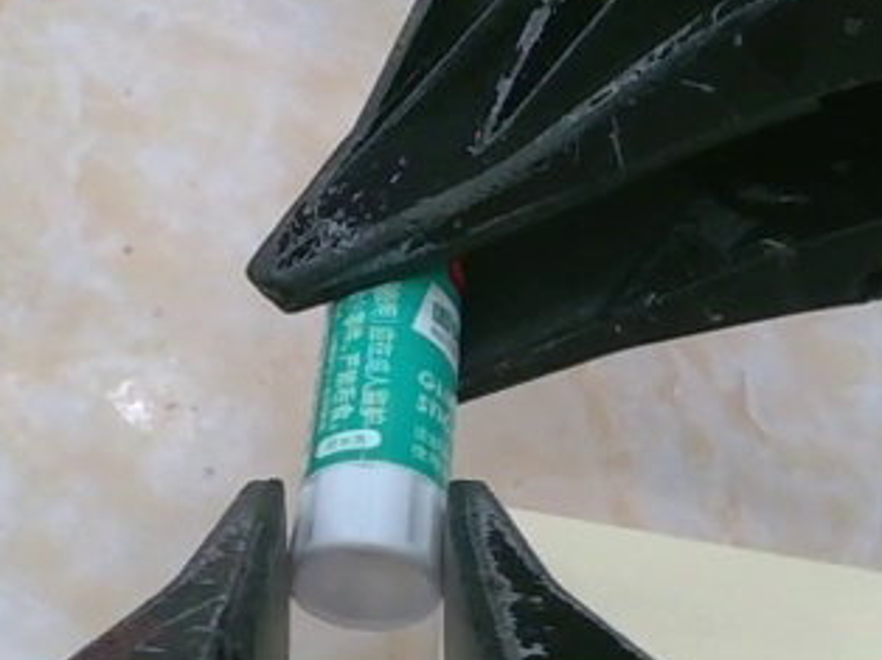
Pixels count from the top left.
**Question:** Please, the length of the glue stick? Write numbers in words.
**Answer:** two inches

